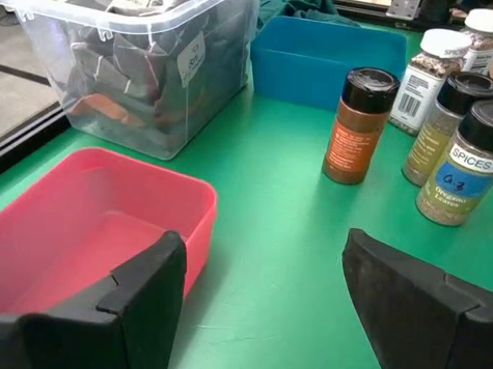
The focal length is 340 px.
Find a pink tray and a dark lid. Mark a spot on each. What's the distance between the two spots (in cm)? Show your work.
Pink tray: at (101, 206), depth ≈ 29.8 cm
Dark lid: at (371, 83), depth ≈ 27.6 cm
Gap in the image plane ≈ 25.3 cm
Depth gap = 29.8 − 27.6 = 2.2 cm
Distance = √(gap in the image plane² + depth gap²) = √(25.3² + 2.2²) = 25.4 cm
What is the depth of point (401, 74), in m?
0.425
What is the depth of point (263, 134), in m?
0.398
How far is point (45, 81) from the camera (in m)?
2.216
